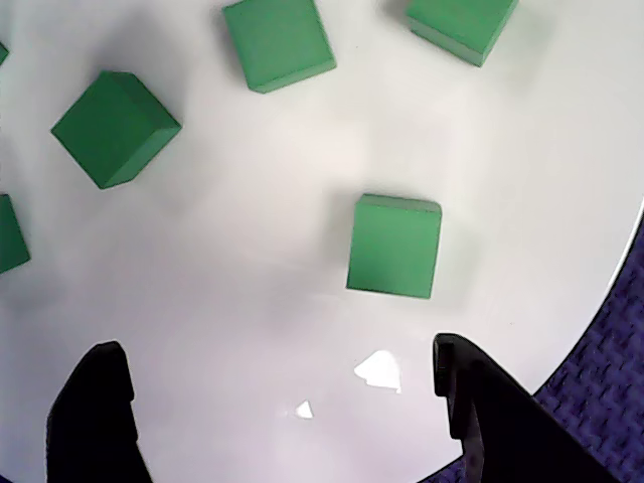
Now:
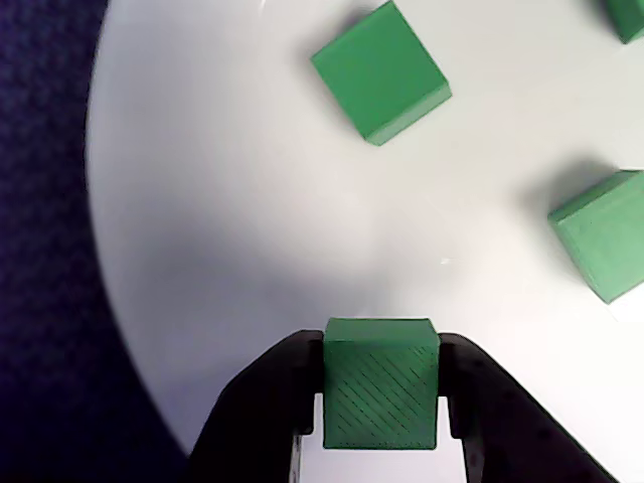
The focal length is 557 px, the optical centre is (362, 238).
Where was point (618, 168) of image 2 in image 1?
[153, 94]
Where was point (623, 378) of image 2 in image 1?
[213, 271]
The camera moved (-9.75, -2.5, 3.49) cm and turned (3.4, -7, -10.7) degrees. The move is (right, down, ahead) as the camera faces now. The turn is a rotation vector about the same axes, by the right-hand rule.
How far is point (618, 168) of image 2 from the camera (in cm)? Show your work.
Same point in image 1: (153, 94)
Lens distortion: too large to triangulate
Depth ≈ 12.1 cm
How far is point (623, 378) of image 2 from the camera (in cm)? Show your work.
Same point in image 1: (213, 271)
Lens distortion: too large to triangulate
Depth ≈ 13.0 cm
